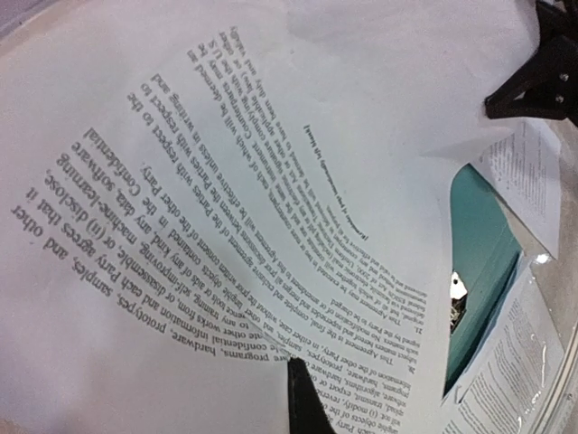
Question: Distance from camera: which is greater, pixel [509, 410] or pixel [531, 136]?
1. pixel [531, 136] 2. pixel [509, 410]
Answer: 1.

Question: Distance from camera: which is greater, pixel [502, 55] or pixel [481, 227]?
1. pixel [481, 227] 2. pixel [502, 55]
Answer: 1.

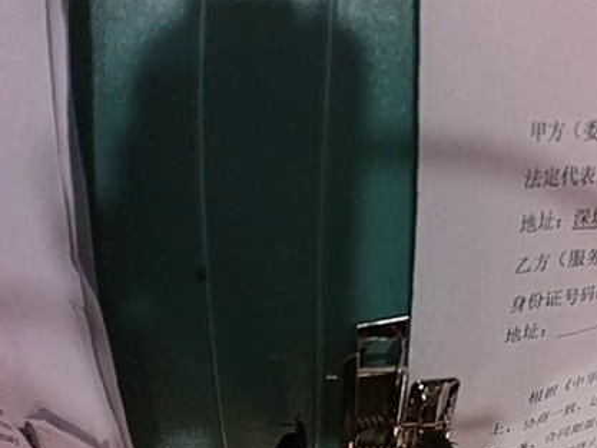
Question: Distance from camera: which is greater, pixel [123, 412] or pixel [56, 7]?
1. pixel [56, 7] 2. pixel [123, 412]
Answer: 2.

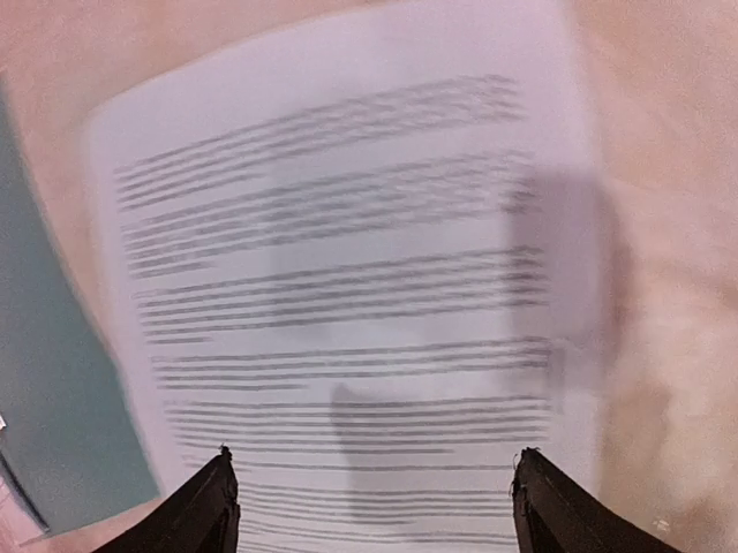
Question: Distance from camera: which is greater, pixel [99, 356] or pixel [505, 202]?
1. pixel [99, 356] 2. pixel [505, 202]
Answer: 1.

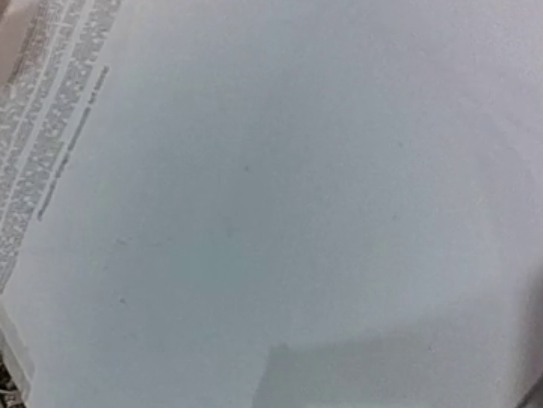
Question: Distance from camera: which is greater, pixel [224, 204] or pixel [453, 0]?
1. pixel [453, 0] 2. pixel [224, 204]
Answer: 2.

